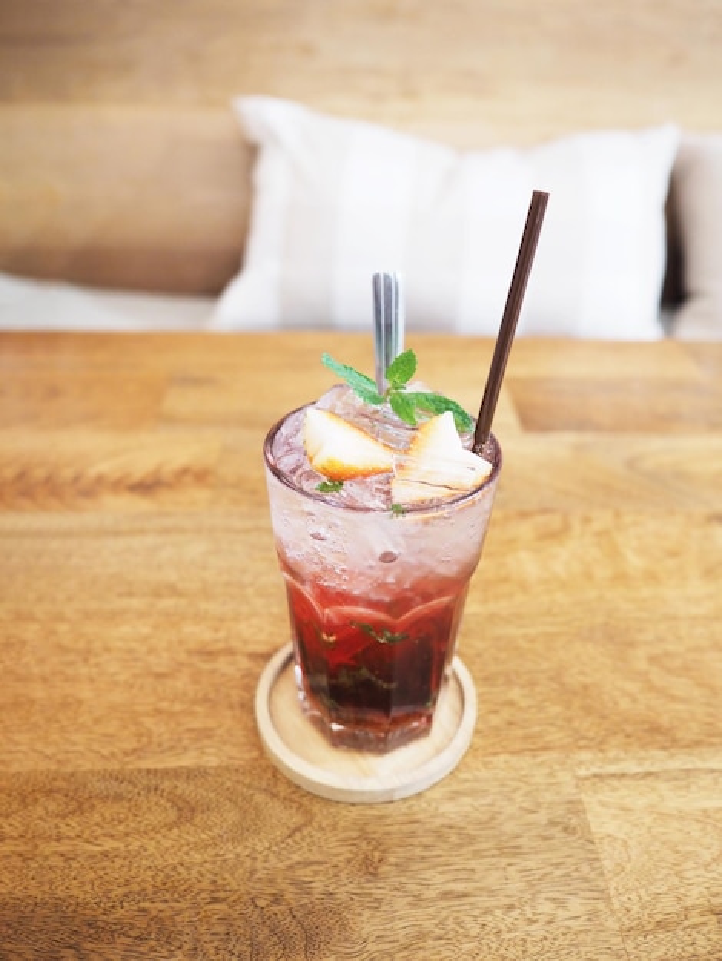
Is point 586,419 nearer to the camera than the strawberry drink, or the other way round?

strawberry drink

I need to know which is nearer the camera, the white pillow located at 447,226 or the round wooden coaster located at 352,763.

round wooden coaster

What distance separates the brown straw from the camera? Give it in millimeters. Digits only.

485

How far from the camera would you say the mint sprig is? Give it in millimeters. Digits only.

518

